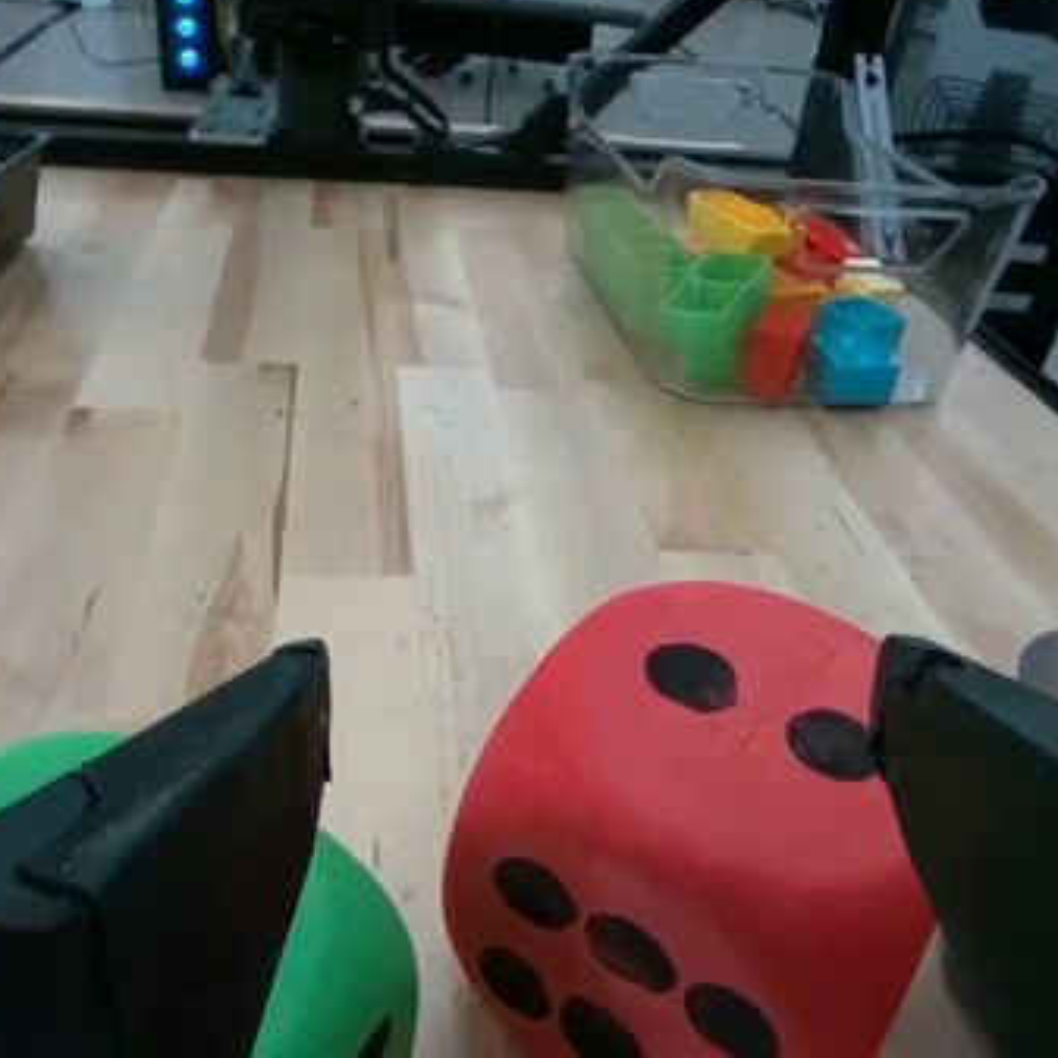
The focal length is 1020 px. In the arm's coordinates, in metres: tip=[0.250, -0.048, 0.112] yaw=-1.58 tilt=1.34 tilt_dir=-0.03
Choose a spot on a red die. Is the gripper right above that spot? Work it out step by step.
Red die: at (685, 905)
Where the gripper would land: below the image
Gap right in the image ≈ 0.022 m
Gap up in the image ≈ 0.015 m
Image right, in the arm's axes = (cos(yaw), sin(yaw)) = (cos(-1.58), sin(-1.58)) = (-0.009, -1.000)
Image up, in the arm's axes = (-sin(yaw), cos(yaw)) = (1.000, -0.009)
Move = gap right × image right + gap up × image up = 0.022 × (-0.009, -1.000) + 0.015 × (1.000, -0.009) = (0.015, -0.022) m
Goal = tip + move = (0.250, -0.048) + (0.015, -0.022) = (0.265, -0.070) m
Distance to move = √(0.015² + (-0.022)²) = 0.027 m
Lined up (within 0.02 m)? 0.027 ≥ 0.02, so no
